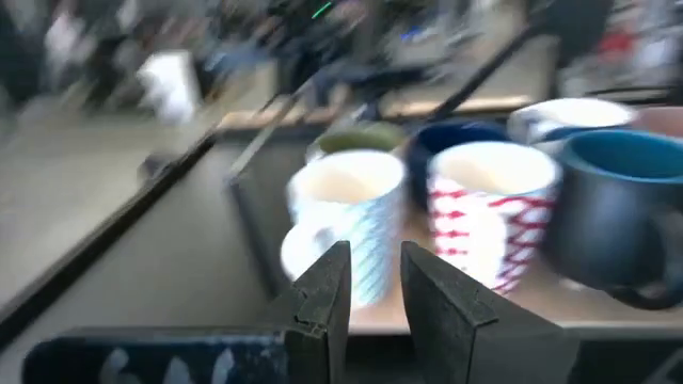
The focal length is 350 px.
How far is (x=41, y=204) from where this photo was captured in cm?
212.8

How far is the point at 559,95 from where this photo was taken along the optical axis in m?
0.659

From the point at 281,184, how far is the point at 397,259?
0.341 m

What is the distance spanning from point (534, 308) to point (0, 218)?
9.120 ft

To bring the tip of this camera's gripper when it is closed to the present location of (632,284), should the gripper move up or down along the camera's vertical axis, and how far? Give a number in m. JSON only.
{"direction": "down", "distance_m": 0.048}

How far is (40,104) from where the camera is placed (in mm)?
3601

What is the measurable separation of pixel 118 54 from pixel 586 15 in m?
4.219

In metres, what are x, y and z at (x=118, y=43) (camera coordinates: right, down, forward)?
(-2.320, -1.563, 3.517)

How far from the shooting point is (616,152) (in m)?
0.289

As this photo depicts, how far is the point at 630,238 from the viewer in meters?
0.240

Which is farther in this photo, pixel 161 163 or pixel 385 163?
pixel 161 163

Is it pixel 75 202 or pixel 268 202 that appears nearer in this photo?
pixel 268 202

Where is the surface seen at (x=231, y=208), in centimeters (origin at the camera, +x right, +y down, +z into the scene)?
(-18.2, 2.2, 55.3)

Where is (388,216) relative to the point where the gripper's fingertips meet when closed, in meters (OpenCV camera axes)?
(0.021, -0.004, 0.135)

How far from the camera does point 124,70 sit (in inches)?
142.97

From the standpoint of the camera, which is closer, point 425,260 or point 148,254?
point 425,260

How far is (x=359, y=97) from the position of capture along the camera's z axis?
2.305ft

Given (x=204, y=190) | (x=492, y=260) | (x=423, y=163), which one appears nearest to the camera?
(x=492, y=260)

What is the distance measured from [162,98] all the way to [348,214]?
383.6cm

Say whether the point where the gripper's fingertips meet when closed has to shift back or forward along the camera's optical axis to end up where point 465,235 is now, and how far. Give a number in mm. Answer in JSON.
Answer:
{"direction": "forward", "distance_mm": 131}

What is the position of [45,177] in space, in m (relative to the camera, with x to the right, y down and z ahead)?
(-2.203, -0.128, 2.517)

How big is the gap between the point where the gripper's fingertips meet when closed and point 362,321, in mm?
183

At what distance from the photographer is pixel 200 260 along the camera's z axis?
43.2 cm

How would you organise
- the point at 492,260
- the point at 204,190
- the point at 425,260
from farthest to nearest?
1. the point at 204,190
2. the point at 492,260
3. the point at 425,260

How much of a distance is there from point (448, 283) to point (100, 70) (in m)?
4.564

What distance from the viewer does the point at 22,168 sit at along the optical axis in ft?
8.781

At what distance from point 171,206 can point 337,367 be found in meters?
0.576
